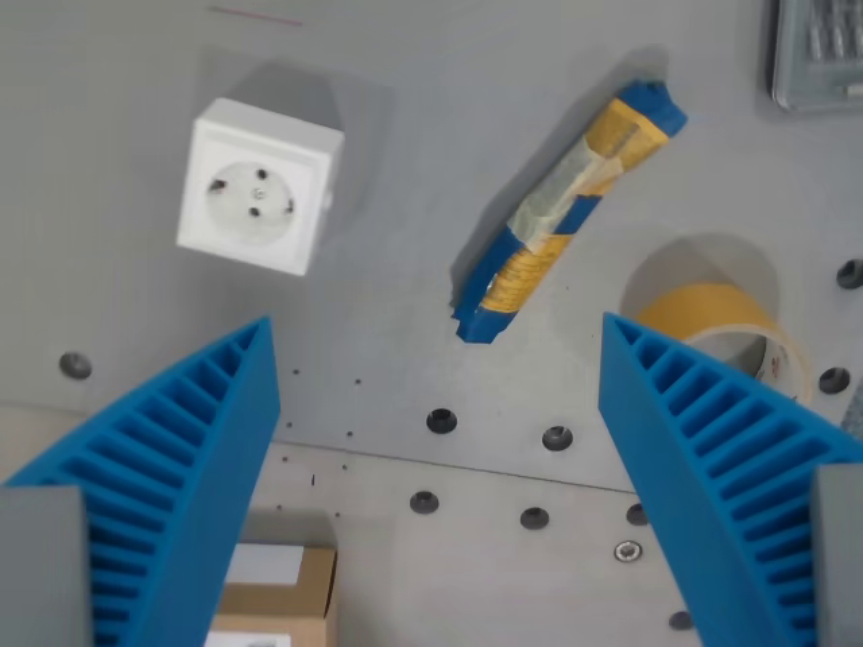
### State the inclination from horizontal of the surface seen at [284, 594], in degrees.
90

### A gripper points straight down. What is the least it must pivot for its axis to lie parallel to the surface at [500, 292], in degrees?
71

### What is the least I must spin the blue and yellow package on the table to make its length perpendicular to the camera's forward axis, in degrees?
55

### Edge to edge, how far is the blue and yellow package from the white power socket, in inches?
3.1

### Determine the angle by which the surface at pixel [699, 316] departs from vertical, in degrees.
0

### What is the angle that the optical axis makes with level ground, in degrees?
65

